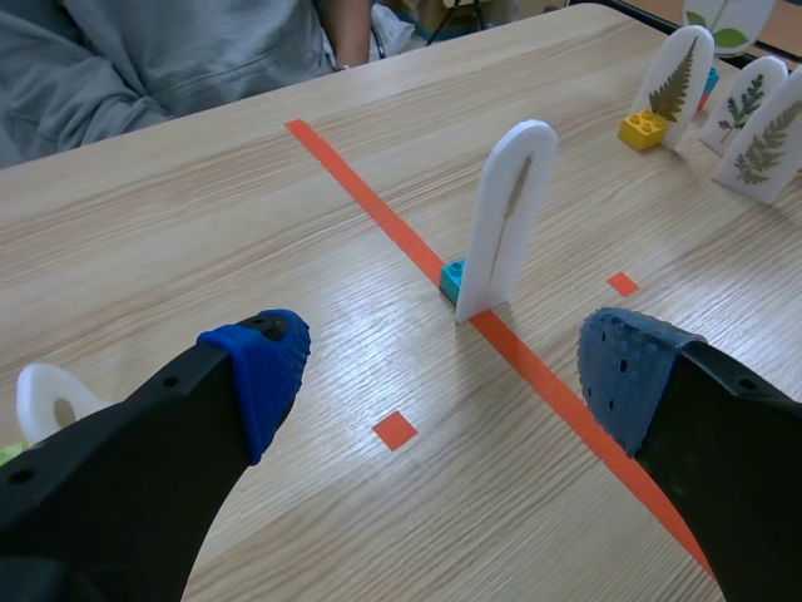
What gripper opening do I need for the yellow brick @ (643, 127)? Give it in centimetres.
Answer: Maybe 4.4 cm.
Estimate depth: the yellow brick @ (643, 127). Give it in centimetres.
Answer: Estimated at 48.6 cm.
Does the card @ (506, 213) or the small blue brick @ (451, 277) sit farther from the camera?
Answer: Farther: the small blue brick
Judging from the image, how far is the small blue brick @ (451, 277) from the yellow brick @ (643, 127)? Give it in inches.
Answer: 11.5 in or so.
